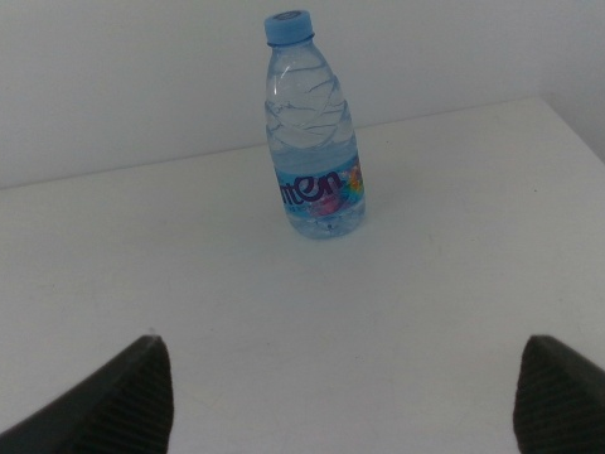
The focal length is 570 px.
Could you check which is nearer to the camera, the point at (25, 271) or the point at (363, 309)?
point at (363, 309)
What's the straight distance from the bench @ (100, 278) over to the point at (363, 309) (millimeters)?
227
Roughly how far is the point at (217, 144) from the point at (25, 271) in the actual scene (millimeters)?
252
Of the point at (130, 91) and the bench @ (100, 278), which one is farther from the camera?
point at (130, 91)
